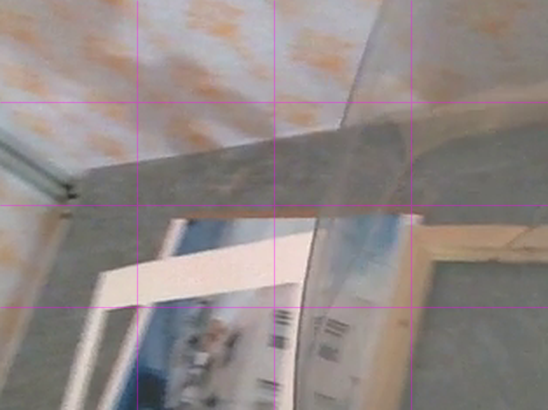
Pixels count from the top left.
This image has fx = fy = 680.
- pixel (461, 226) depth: 0.51 m.
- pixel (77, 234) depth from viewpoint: 0.85 m.
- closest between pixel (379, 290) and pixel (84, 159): Pixel (379, 290).
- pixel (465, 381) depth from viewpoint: 0.46 m.
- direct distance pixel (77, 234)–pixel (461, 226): 0.51 m.
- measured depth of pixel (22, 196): 0.93 m.
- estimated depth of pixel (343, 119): 0.65 m.
